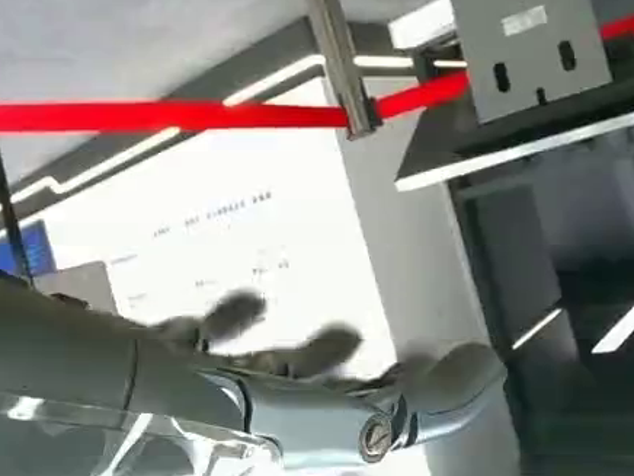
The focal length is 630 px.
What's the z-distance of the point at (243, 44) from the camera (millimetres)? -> Approx. 3395 millimetres.
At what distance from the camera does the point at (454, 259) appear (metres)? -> Approx. 3.854 metres.
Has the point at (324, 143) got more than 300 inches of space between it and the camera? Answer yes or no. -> No.
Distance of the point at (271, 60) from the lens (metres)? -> Approx. 3.371 metres.
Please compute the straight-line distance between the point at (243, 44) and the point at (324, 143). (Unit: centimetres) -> Approx. 72.8 centimetres.
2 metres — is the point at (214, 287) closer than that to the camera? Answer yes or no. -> No.
